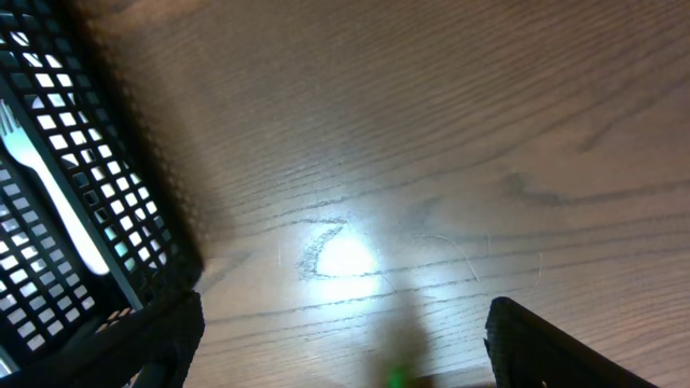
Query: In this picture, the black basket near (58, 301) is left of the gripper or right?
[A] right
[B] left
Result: [B]
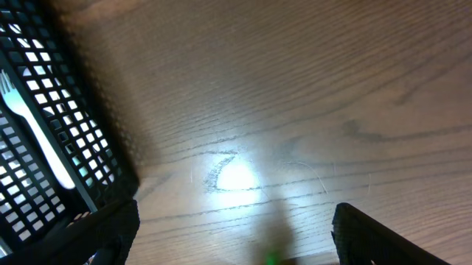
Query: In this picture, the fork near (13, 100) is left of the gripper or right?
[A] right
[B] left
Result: [B]
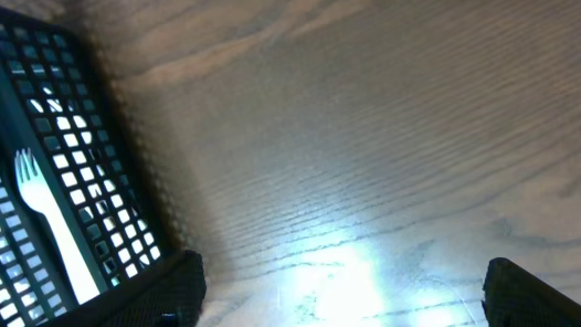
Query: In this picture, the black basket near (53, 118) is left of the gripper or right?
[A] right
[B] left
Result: [B]
